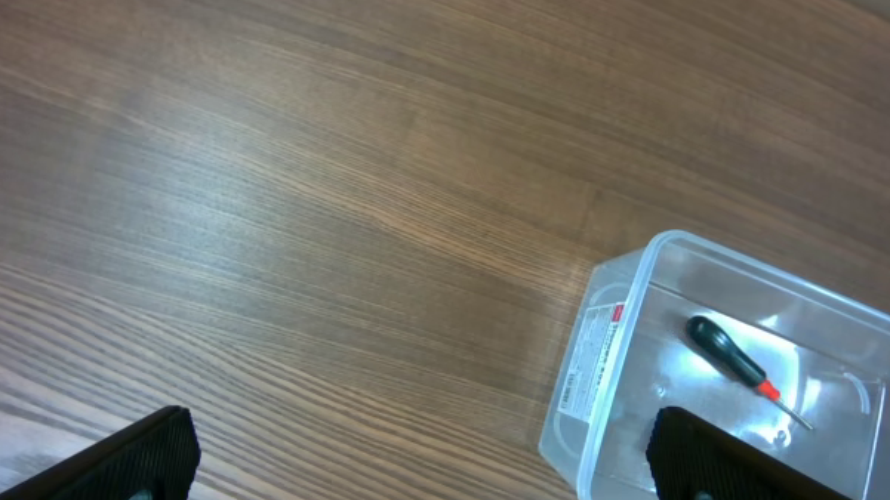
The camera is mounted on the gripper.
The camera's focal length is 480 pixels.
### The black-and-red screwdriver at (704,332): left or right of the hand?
right

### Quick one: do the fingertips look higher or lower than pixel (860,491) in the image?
higher

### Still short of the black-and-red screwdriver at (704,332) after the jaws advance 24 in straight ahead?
no

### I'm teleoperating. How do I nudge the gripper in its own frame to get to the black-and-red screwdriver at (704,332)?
right: 8.7 in; down: 5.8 in; forward: 9.8 in

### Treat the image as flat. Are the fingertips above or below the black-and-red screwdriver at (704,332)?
below

